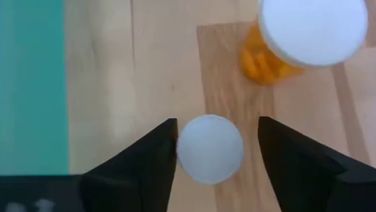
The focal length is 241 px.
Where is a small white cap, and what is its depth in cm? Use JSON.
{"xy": [210, 149], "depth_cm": 8.8}
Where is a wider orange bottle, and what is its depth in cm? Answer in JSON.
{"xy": [313, 16], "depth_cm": 9.8}
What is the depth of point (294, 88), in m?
0.162
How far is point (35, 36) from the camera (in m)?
0.161
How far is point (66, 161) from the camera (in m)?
0.149
